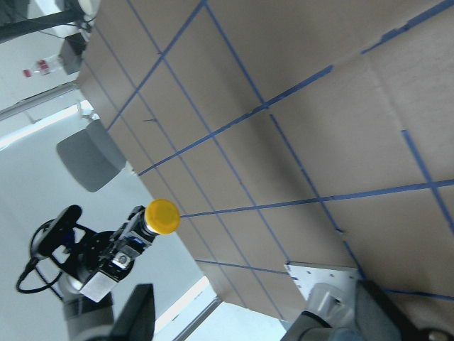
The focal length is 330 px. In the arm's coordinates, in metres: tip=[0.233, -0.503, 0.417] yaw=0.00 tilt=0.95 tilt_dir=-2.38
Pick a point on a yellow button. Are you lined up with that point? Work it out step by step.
Yellow button: pixel (161, 212)
Going straight down, the gripper lands: right of the picture
Offset right in the picture ≈ -0.246 m
Offset up in the picture ≈ -0.198 m
Picture right, in the arm's axes = (cos(yaw), sin(yaw)) = (cos(0.00), sin(0.00)) = (1.000, 0.000)
Picture up, in the arm's axes = (-sin(yaw), cos(yaw)) = (0.000, 1.000)
Move = offset right × picture right + offset up × picture up = -0.246 × (1.000, 0.000) + (-0.198) × (0.000, 1.000) = (-0.246, -0.198) m
New position = tip + move = (0.233, -0.503) + (-0.246, -0.198) = (-0.013, -0.701) m
Distance to move = √((-0.246)² + (-0.198)²) = 0.316 m
Lined up (within 0.02 m)? 0.316 ≥ 0.02, so no
